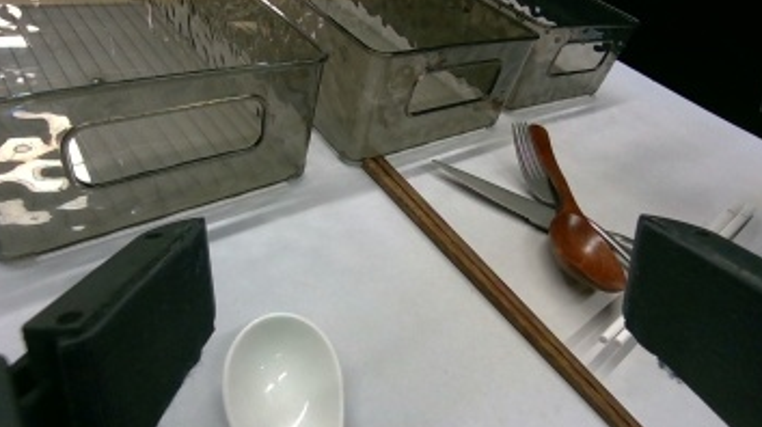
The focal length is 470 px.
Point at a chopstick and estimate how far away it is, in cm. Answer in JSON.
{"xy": [387, 175], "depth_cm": 28.9}
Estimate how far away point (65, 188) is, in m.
0.18
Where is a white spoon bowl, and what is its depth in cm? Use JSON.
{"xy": [281, 369], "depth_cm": 17.5}
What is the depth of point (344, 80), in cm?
26.8
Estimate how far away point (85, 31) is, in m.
0.34
